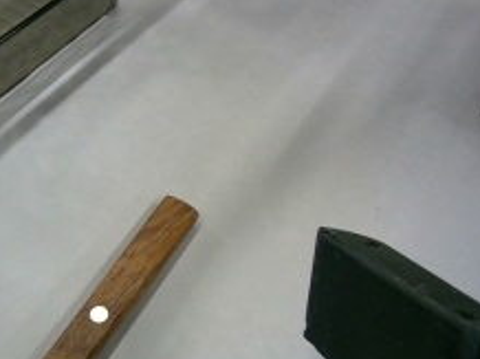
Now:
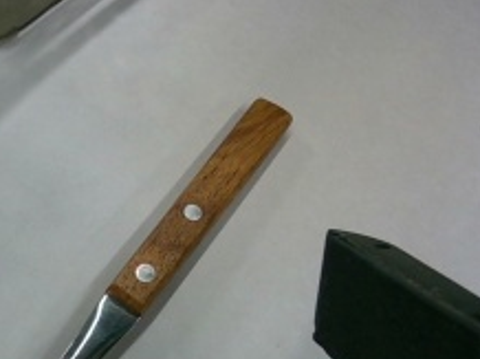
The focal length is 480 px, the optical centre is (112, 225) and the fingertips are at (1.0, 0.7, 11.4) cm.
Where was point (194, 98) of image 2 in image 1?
[110, 196]
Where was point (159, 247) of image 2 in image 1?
[66, 351]
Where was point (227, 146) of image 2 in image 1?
[135, 246]
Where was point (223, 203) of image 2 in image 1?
[130, 302]
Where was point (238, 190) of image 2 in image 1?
[146, 288]
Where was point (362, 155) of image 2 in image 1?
[267, 243]
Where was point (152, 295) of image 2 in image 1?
out of view
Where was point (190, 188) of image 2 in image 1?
[98, 289]
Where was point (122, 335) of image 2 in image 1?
out of view
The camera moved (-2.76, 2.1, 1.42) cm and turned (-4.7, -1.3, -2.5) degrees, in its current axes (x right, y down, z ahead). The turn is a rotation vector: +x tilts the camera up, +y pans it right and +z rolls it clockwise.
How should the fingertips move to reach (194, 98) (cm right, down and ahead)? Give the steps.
Same point in image 1: (110, 196)
Lens distortion: small
Without the rotation = (110, 196) rotated by (4.7, 1.3, 2.5) degrees = (123, 156)
Disparity in x = 123 - 194 = -71 px
Pixels from centre = 123 - 112 = 11 px
Depth = (focal length × move right - pixels from centre × move ahead) / disparity = (480 × (-2.76) - 11 × 1.42) / (-71) = (-1324.8 - 15.62) / (-71) = -1340.42 / (-71) = 18.9 cm
Right of the camera = (x - centre x) × depth / focal length = (194 - 112) × 18.9 / 480 = 3.2 cm
Down from the camera = (y - centre y) × depth / focal length = (98 - 225) × 18.9 / 480 = -5.0 cm
Offset = (right, down, depth) - fingertips = (3.2, -5.0, 18.9) - (1.0, 0.7, 11.4) = (2.2, -5.7, 7.5) cm
Between the fingers? no
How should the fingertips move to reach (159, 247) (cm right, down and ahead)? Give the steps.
Same point in image 1: (66, 351)
Lens distortion: small
Without the rotation = (66, 351) rotated by (4.7, 1.3, 2.5) degrees = (73, 308)
Disparity in x = 73 - 159 = -86 px
Pixels from centre = 73 - 112 = -39 px
Depth = (focal length × move right - pixels from centre × move ahead) / disparity = (480 × (-2.76) - (-39) × 1.42) / (-86) = (-1324.8 - (-55.38)) / (-86) = -1269.42 / (-86) = 14.8 cm
Right of the camera = (x - centre x) × depth / focal length = (159 - 112) × 14.8 / 480 = 1.4 cm
Down from the camera = (y - centre y) × depth / focal length = (247 - 225) × 14.8 / 480 = 0.7 cm
Offset = (right, down, depth) - fingertips = (1.4, 0.7, 14.8) - (1.0, 0.7, 11.4) = (0.4, 0.0, 3.4) cm
Between the fingers? no
